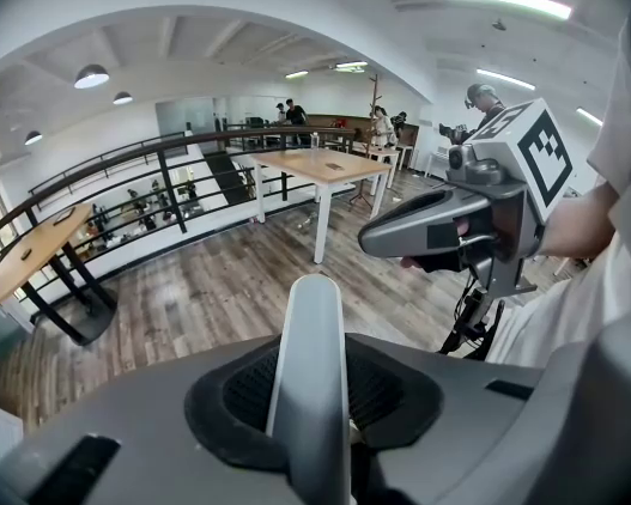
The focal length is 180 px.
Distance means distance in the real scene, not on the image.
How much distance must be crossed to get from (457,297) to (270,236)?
1.87 metres

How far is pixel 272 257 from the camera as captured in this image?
156.6cm

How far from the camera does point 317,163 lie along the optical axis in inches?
53.92

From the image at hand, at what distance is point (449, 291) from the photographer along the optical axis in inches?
55.15

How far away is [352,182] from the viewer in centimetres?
325.9

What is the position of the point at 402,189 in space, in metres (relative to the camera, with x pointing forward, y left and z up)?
(3.375, -1.790, 1.272)

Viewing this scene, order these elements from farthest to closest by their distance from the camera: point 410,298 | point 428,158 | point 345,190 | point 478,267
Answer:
point 428,158, point 345,190, point 410,298, point 478,267

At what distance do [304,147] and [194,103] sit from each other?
5880mm

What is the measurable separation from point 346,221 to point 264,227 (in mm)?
979

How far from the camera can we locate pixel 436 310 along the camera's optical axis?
1250mm

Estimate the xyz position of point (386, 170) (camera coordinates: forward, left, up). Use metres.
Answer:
(1.542, -0.665, 0.764)

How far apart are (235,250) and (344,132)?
2.19 m

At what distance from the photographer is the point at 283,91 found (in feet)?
16.38

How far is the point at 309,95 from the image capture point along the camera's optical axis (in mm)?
5304

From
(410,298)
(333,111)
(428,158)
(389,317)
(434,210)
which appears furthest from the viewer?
(333,111)

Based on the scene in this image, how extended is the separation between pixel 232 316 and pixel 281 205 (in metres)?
1.49

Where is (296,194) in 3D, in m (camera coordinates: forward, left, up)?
(2.456, 0.268, 0.819)

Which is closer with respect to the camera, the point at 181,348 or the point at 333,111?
the point at 181,348

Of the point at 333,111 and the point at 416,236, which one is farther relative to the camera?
the point at 333,111

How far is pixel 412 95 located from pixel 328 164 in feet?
17.26

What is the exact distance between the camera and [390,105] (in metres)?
4.35

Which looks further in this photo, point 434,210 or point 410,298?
point 410,298

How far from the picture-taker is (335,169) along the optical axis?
1.26 m
